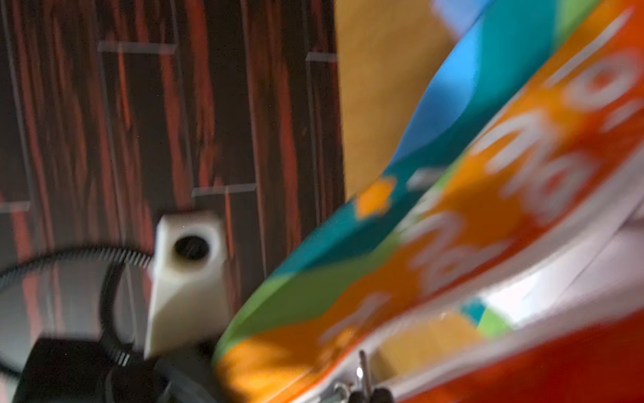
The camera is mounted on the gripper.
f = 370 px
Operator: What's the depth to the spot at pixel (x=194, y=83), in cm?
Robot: 67.4 centimeters
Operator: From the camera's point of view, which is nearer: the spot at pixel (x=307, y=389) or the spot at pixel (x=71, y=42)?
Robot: the spot at pixel (x=307, y=389)
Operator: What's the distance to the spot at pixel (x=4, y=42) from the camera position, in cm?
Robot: 60.6 centimeters
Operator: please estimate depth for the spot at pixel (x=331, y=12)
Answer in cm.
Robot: 72.4 centimeters
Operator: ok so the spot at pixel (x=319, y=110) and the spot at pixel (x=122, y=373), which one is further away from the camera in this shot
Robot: the spot at pixel (x=319, y=110)
